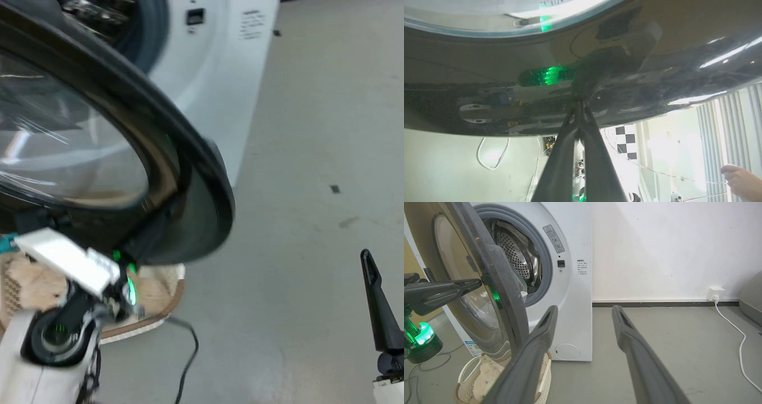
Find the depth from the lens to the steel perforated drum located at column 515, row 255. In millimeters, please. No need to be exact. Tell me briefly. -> Looks like 819 millimeters.
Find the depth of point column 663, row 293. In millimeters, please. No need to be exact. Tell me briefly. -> Looks like 1001 millimeters.
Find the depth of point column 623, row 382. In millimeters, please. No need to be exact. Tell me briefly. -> Looks like 581 millimeters.
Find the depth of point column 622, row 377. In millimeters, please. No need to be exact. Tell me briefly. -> Looks like 601 millimeters.
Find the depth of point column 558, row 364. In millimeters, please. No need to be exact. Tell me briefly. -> Looks like 668 millimeters.
